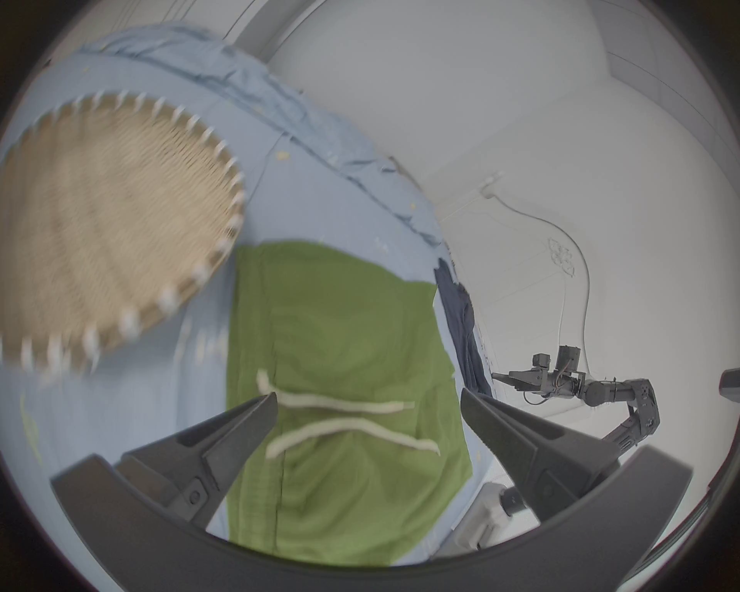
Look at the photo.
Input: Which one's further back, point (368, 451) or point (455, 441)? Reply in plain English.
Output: Point (455, 441) is farther.
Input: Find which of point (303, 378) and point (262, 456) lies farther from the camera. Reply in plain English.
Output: Point (303, 378) is the more distant one.
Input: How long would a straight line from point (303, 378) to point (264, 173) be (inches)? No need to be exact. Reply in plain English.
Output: I get 13 inches.
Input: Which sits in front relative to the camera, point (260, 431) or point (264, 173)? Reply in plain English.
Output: I'd say point (260, 431).
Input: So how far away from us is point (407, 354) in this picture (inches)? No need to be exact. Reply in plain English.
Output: It's 13 inches away.
